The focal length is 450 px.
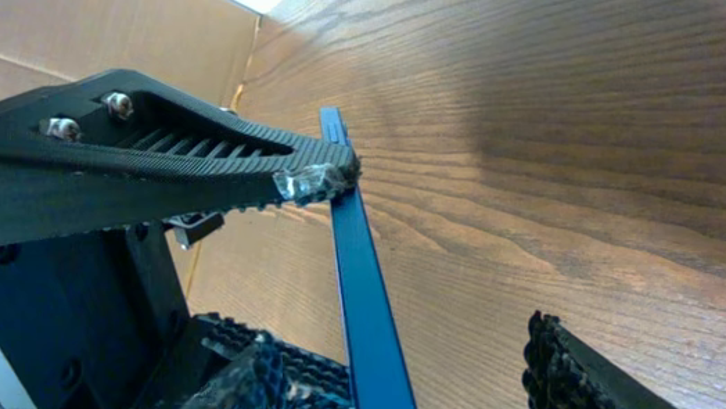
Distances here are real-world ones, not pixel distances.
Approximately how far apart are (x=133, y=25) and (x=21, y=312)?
733 mm

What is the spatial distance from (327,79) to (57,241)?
1.441 feet

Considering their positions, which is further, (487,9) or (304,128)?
(304,128)

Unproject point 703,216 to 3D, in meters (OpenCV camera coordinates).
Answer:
(0.143, 0.005, 0.179)

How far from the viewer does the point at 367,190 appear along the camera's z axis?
401 mm

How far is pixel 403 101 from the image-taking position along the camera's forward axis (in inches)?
15.17

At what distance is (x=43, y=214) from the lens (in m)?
0.088

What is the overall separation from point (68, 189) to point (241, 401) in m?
0.052

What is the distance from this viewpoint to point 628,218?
0.671ft

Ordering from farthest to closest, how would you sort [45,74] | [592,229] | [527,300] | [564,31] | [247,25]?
[247,25] > [45,74] > [564,31] > [527,300] > [592,229]

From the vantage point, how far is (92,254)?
133mm

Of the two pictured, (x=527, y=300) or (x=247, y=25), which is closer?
(x=527, y=300)

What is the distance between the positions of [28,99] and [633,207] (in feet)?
0.743

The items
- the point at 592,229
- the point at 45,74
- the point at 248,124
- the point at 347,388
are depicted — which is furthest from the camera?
the point at 45,74

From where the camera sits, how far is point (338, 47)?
20.63 inches

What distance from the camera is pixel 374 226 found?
0.376 m

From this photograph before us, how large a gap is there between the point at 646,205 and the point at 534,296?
72 millimetres

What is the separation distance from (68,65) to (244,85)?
0.846 ft

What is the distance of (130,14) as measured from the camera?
713mm

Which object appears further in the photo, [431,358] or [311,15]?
[311,15]

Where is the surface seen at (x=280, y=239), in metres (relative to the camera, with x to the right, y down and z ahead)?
(-0.094, 0.040, 0.527)

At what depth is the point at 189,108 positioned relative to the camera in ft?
0.389

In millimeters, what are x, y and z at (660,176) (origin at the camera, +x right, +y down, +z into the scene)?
(136, -13, 197)
